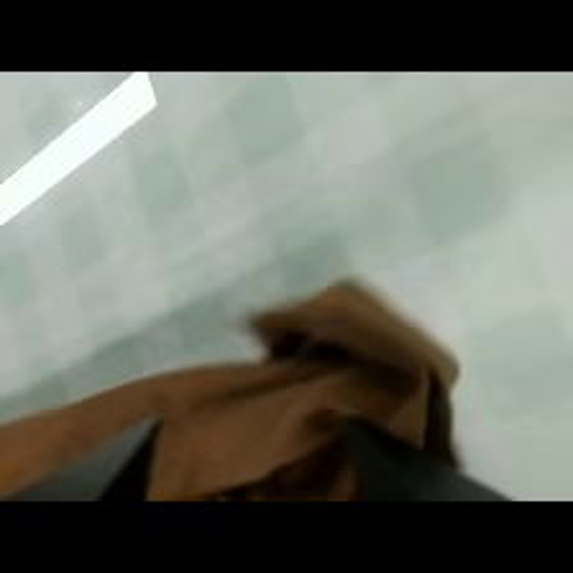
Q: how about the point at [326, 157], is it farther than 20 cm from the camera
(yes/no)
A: Yes.
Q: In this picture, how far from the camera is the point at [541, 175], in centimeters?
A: The point at [541, 175] sits about 25.3 cm away.
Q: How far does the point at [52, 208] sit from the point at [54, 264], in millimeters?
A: About 41 mm apart.
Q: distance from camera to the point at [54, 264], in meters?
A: About 0.430 m.
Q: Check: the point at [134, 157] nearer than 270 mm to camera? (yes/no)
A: No.
